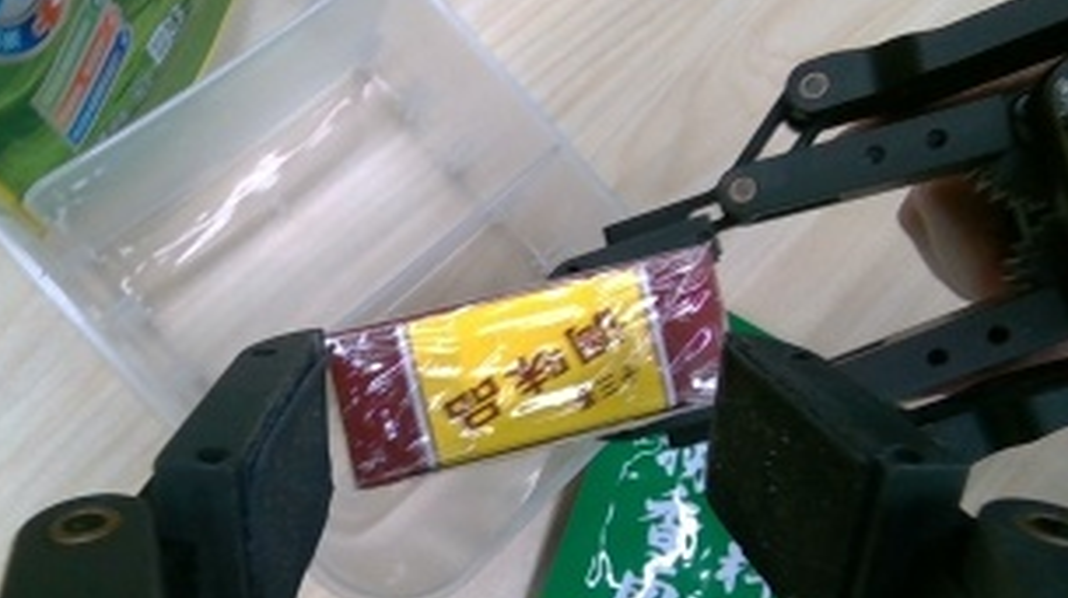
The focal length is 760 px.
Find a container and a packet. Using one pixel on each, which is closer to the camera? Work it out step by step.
Container: pixel (351, 187), depth: about 27.3 cm
Packet: pixel (502, 375), depth: about 14.7 cm
Depths: 14.7 < 27.3
Closer: packet
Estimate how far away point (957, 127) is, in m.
0.141
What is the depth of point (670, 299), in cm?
15.0
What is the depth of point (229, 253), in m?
0.258
